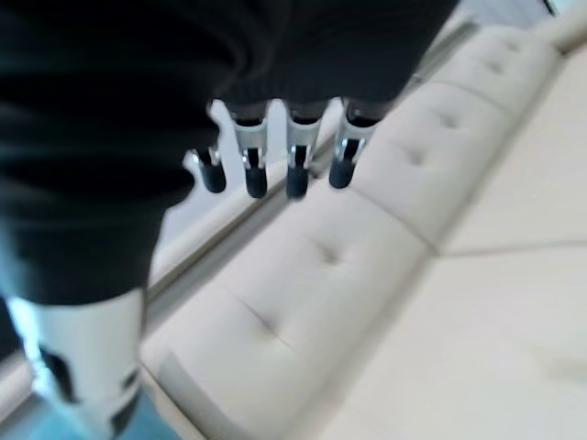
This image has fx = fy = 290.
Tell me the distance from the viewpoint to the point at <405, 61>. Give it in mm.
Around 73 millimeters
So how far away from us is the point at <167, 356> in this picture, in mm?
Around 500 millimeters
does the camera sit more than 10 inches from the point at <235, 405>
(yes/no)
Yes
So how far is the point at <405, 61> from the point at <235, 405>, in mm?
Around 521 millimeters
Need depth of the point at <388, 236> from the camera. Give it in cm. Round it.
Around 60 centimeters
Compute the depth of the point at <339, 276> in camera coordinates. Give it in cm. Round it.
Around 56 centimeters
